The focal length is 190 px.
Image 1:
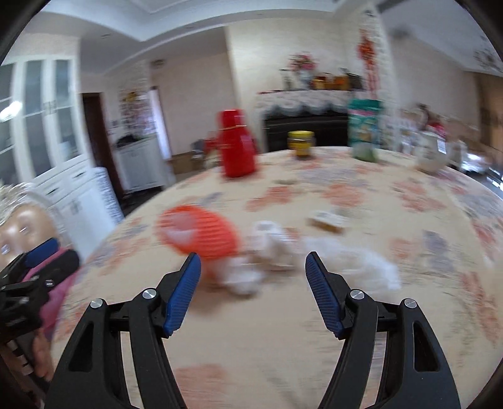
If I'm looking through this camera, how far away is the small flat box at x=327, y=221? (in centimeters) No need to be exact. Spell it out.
thirty-three centimetres
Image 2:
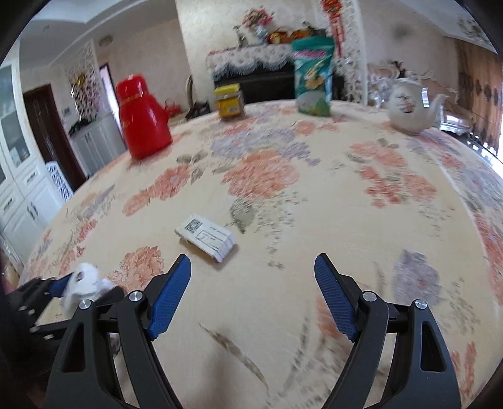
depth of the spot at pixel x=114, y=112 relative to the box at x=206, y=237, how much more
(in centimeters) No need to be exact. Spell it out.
two hundred sixty-five centimetres
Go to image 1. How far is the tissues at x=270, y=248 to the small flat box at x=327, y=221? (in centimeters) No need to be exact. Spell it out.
fourteen centimetres
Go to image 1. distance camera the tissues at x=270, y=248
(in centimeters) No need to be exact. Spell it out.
twenty-six centimetres
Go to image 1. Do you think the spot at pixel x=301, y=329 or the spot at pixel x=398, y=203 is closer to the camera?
the spot at pixel x=301, y=329
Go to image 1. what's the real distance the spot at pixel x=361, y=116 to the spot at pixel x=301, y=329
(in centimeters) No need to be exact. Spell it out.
seventy-four centimetres
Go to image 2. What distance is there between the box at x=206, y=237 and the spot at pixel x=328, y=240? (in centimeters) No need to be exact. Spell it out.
twelve centimetres
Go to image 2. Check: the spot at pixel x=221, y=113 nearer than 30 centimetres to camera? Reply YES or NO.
NO
